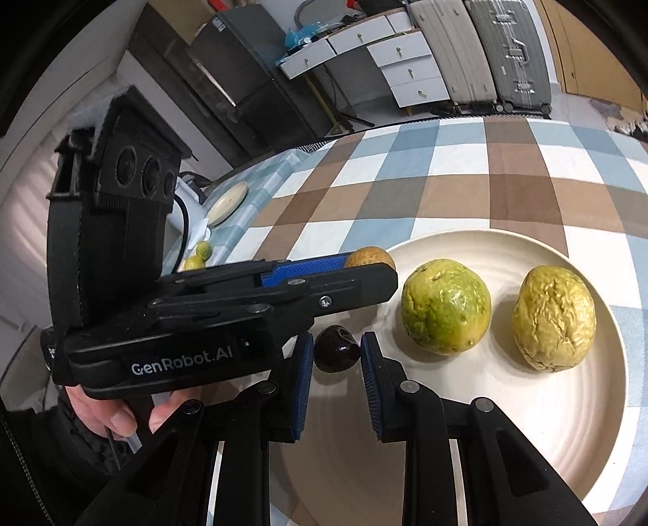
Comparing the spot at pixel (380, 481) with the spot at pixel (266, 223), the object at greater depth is the spot at pixel (266, 223).
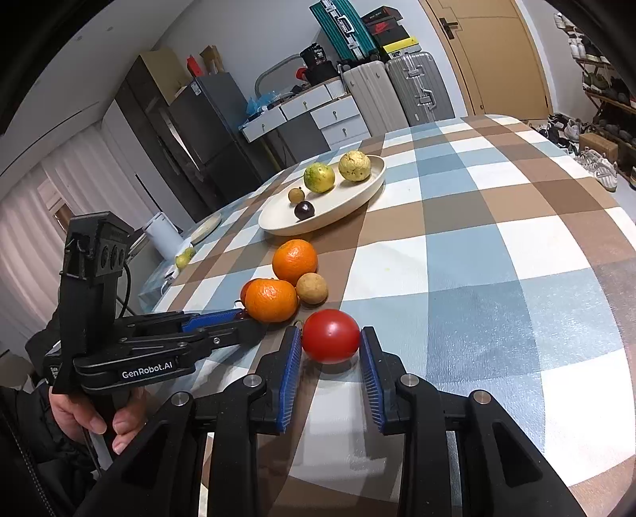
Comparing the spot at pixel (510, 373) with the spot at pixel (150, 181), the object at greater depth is the spot at pixel (150, 181).
